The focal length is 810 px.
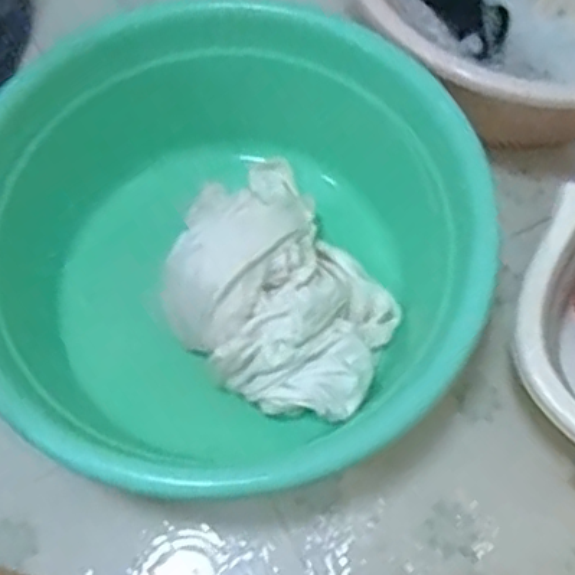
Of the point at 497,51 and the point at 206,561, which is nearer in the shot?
the point at 206,561

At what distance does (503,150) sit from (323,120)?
17.6 centimetres

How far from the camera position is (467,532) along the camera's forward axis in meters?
0.624

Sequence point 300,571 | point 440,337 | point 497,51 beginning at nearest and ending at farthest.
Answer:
1. point 440,337
2. point 300,571
3. point 497,51

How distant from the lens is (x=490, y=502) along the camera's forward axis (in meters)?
0.632

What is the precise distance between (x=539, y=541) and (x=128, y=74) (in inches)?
18.99

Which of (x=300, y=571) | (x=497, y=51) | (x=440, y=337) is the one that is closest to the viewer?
(x=440, y=337)

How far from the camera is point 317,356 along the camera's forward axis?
0.617m

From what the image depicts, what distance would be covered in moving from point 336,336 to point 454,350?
115 millimetres

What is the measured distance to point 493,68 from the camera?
677mm

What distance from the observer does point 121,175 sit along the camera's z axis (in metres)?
0.692

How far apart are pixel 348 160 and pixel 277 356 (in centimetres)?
22.5

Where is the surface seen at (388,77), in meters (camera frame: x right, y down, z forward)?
(0.076, -0.159, 0.604)

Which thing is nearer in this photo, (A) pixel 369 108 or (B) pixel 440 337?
(B) pixel 440 337

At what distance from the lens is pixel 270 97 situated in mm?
698

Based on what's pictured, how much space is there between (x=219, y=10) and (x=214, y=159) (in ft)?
0.456

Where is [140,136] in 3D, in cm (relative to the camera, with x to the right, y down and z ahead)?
(-12.4, -12.8, 68.1)

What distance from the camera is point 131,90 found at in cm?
65.2

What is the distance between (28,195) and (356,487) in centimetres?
35.0

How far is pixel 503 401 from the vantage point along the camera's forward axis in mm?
665

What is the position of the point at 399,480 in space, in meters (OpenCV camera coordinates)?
(0.088, 0.151, 0.641)

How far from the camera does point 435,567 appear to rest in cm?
61.8
